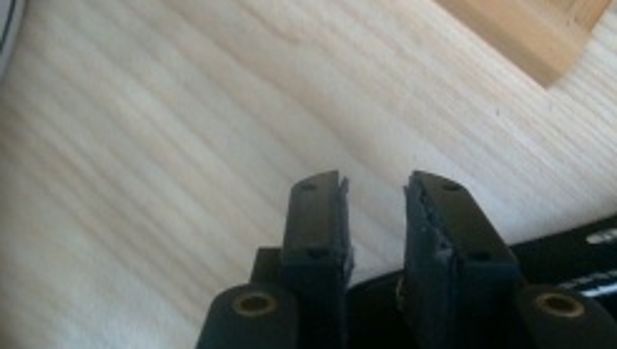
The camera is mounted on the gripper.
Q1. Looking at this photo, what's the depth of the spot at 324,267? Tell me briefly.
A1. The spot at 324,267 lies at roughly 3.1 inches from the camera.

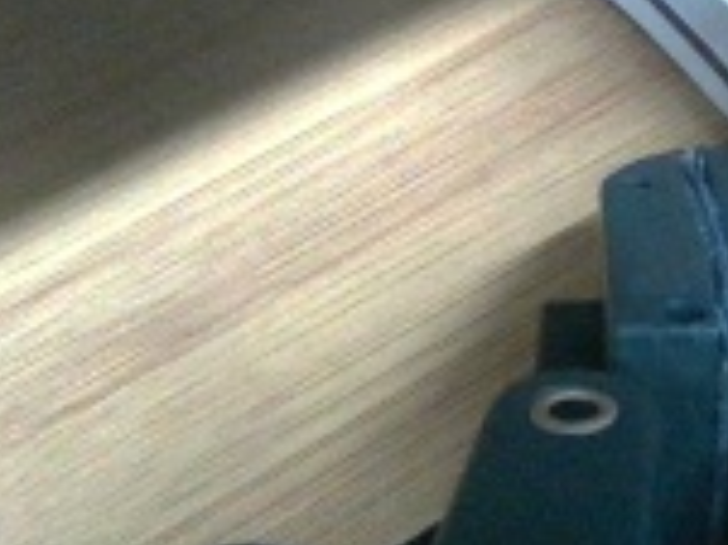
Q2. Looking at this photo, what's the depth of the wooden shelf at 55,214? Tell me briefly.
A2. The wooden shelf at 55,214 lies at roughly 5.5 inches from the camera.

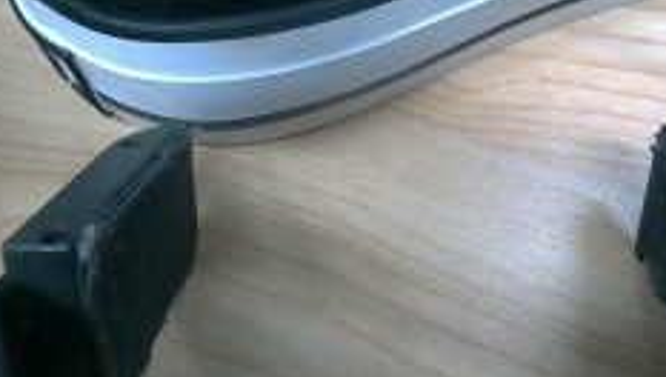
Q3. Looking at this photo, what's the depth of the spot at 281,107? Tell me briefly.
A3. The spot at 281,107 lies at roughly 3.9 inches from the camera.

